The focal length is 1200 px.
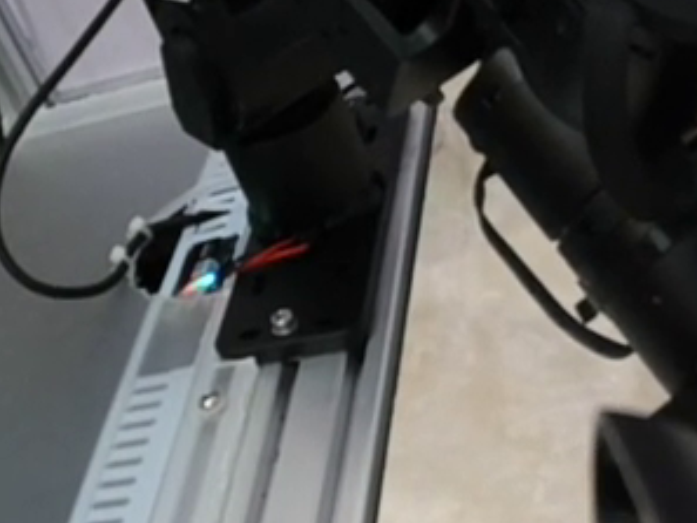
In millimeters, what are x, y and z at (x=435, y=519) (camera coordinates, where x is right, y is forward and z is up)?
(30, 416, -91)

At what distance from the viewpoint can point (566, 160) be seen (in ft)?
1.03

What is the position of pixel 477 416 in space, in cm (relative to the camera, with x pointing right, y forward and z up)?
(4.9, 44.9, -5.9)

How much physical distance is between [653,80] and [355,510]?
0.743 feet

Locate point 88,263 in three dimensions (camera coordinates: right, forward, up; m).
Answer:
(-0.139, 0.638, -0.001)

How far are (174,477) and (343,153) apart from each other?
170 millimetres

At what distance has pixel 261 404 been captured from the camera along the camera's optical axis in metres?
0.49

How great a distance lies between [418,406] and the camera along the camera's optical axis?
0.47 metres

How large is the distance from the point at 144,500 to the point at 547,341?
173mm

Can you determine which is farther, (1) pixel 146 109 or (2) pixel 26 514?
(1) pixel 146 109

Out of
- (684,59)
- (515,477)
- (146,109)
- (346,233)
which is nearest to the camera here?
(684,59)

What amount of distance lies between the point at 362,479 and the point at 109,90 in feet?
1.47

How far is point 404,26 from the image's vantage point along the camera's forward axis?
1.078ft

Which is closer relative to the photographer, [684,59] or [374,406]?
[684,59]

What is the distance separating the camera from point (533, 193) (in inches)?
12.85

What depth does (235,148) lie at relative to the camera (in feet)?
1.77

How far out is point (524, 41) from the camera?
295 mm

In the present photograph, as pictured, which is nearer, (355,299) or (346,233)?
(355,299)

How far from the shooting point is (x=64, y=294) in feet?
2.00

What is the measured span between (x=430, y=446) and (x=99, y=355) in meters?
0.19

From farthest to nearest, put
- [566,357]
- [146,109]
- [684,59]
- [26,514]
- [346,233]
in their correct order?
[146,109]
[346,233]
[26,514]
[566,357]
[684,59]

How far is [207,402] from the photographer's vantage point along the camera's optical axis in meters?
0.51

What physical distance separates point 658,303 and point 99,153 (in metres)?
0.50
